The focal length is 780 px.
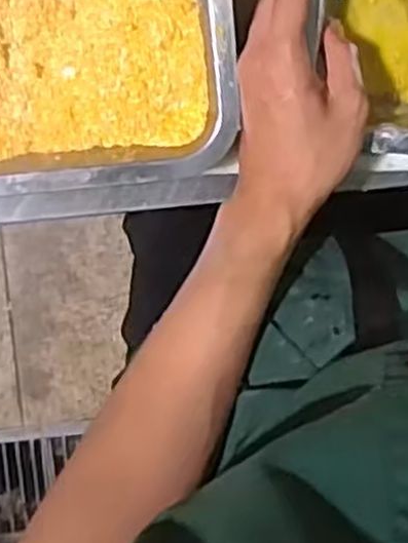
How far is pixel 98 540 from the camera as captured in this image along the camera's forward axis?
0.359 m

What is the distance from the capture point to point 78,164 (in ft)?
1.506

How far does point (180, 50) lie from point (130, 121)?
0.173 ft

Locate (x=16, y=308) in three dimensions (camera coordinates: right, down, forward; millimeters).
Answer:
(-335, 61, 1432)

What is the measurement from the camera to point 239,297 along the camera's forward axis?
0.411 meters

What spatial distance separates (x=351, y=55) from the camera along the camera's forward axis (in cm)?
43.5

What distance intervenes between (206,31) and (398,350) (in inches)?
8.40

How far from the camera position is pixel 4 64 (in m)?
0.466

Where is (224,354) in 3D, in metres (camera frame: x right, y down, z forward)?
(0.010, 0.039, 0.406)

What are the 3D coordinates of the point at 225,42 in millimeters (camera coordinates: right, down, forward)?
(12, -131, 432)

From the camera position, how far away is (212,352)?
402 millimetres

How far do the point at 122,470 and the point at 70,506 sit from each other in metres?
0.027

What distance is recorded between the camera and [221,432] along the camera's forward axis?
0.405m

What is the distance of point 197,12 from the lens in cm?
44.2

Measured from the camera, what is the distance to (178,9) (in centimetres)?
44.0
